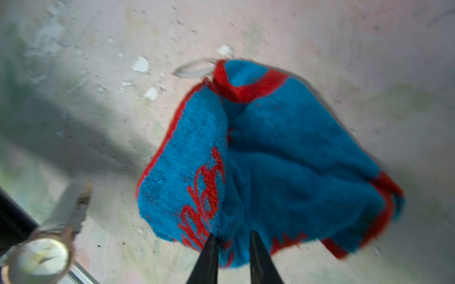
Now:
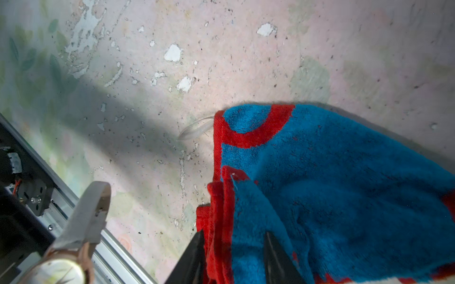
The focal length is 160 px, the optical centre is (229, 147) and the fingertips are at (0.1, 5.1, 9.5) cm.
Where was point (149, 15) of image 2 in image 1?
[119, 28]
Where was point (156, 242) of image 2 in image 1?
[117, 254]
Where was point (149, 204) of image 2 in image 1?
[111, 214]
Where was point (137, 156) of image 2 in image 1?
[99, 164]
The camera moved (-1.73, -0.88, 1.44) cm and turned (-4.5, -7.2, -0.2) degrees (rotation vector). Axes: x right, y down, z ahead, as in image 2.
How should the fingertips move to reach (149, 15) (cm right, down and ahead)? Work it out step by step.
In image 1: (119, 28)
Lens distortion: small
With the camera's turn undone = (119, 28) rotated by (4.5, 7.2, 0.2) degrees = (141, 17)
Parallax in x = 141 - 149 = -8 px, too small to triangulate
Depth: about 18.5 cm
Right of the camera: about -9.3 cm
Down from the camera: about -14.3 cm
Offset = (right, down, depth) - fingertips = (-9.3, -14.3, 18.5) - (0.1, 5.1, 9.5) = (-9.4, -19.4, 9.0) cm
Between the fingers? no
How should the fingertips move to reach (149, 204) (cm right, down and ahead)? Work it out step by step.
In image 1: (111, 214)
Lens distortion: small
With the camera's turn undone = (111, 214) rotated by (4.5, 7.2, 0.2) degrees = (142, 195)
Parallax in y = 195 - 204 = -9 px, too small to triangulate
Depth: about 20.6 cm
Right of the camera: about -10.3 cm
Down from the camera: about 6.9 cm
Offset = (right, down, depth) - fingertips = (-10.3, 6.9, 20.6) - (0.1, 5.1, 9.5) = (-10.4, 1.8, 11.1) cm
Between the fingers? no
